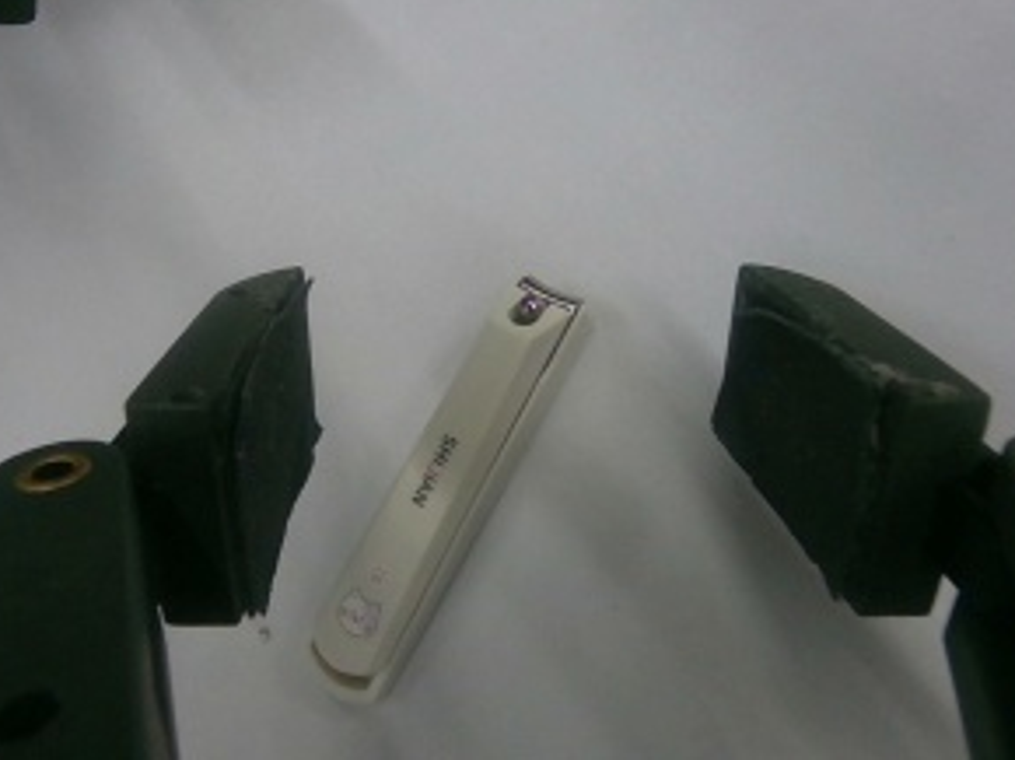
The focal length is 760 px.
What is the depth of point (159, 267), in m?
0.155
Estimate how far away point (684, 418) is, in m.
0.118
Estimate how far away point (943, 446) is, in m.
0.068
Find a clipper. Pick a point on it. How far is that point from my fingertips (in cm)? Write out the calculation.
Where the fingertips would meet: pixel (523, 398), depth ~ 11.2 cm
Clipper: pixel (379, 607), depth ~ 11.3 cm
Ahead = object depth - fingertip depth = 11.3 - 11.2 = 0.1 cm
Right of the fingertips ~ -2.1 cm
Down from the fingertips ~ 3.1 cm
Distance = sqrt(ahead**2 + right**2 + down**2) = sqrt(0.1**2 + (-2.1)**2 + 3.1**2) = 3.7 cm
